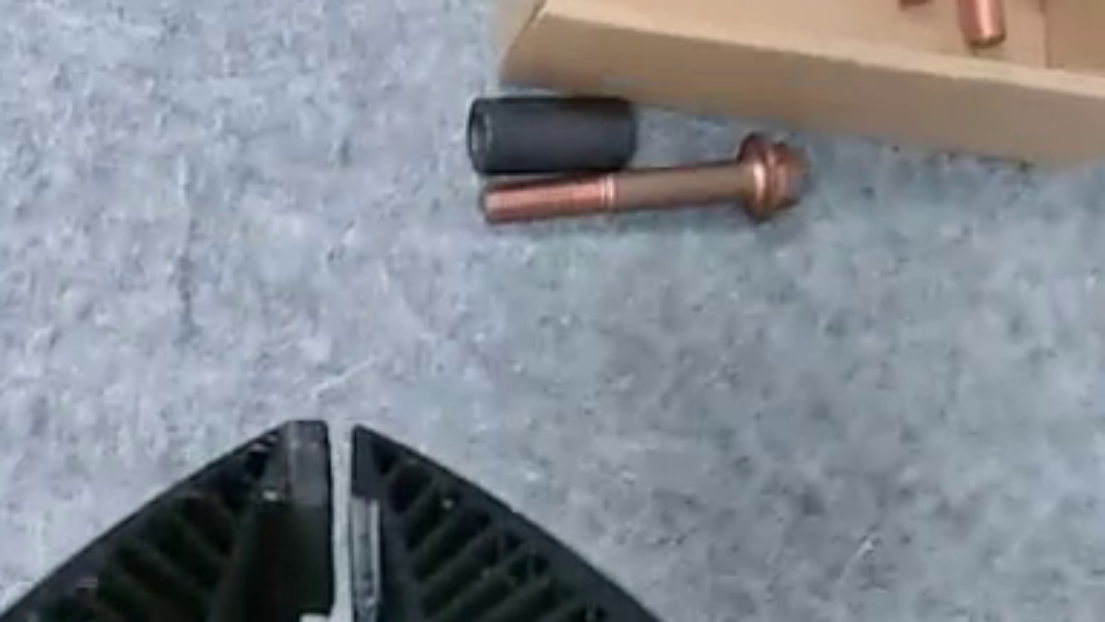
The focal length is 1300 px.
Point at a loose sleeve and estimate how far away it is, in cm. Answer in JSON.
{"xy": [551, 133], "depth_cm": 29.6}
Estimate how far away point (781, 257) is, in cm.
30.9
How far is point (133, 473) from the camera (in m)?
0.28
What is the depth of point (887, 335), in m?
0.30
